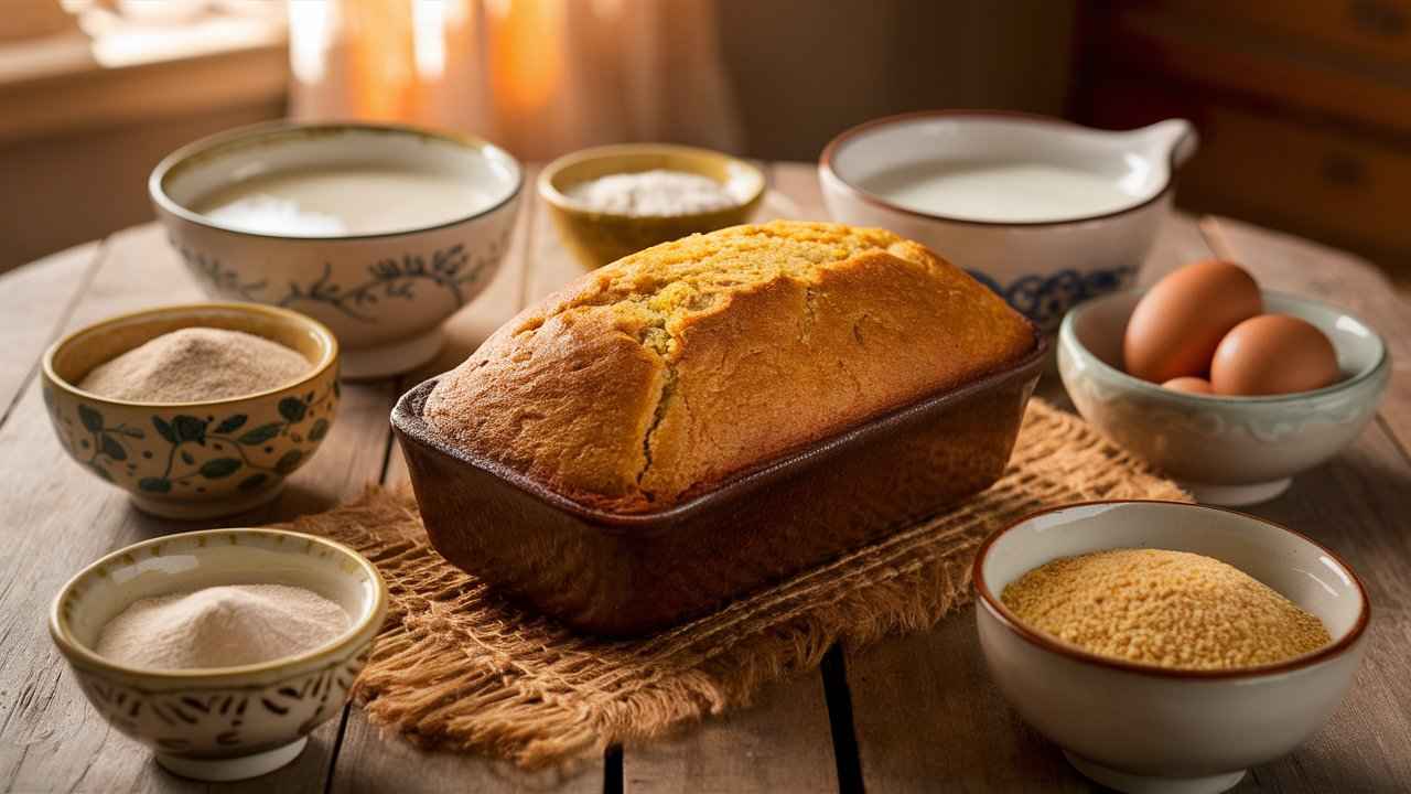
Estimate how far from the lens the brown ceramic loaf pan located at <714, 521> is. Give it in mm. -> 836 mm or so.
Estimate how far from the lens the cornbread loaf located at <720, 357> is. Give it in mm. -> 867 mm or so.
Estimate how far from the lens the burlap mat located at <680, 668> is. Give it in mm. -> 833 mm or so.
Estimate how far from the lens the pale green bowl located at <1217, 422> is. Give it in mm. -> 961 mm or so.
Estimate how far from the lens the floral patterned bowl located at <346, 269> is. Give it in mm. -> 1048 mm or so.
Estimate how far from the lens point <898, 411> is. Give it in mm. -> 893 mm or so.
